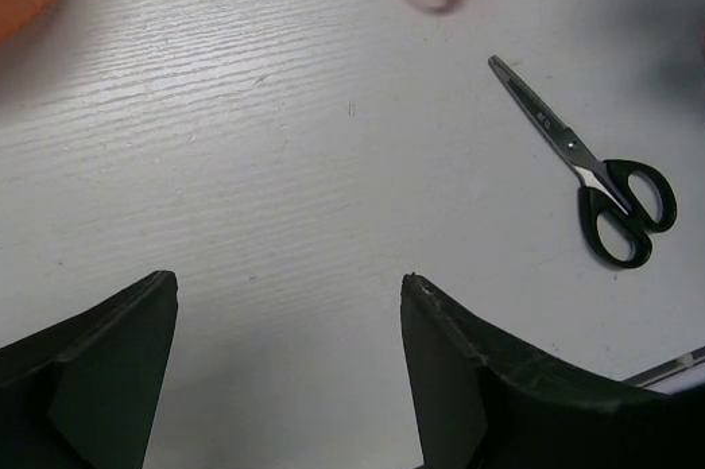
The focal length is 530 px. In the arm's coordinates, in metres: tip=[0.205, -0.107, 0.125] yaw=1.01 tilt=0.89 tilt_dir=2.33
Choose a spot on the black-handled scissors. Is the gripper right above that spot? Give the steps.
Black-handled scissors: pixel (607, 196)
Spot straight below the gripper: (225, 250)
Error right in the picture ≈ 0.226 m
Error up in the picture ≈ 0.029 m
Picture right, in the arm's axes = (cos(yaw), sin(yaw)) = (cos(1.01), sin(1.01)) = (0.532, 0.847)
Picture up, in the arm's axes = (-sin(yaw), cos(yaw)) = (-0.847, 0.532)
Move = error right × picture right + error up × picture up = 0.226 × (0.532, 0.847) + 0.029 × (-0.847, 0.532) = (0.096, 0.207) m
New position = tip + move = (0.205, -0.107) + (0.096, 0.207) = (0.301, 0.100) m
Length of the move = √(0.096² + 0.207²) = 0.228 m
Lined up (within 0.02 m)? 0.228 ≥ 0.02, so no
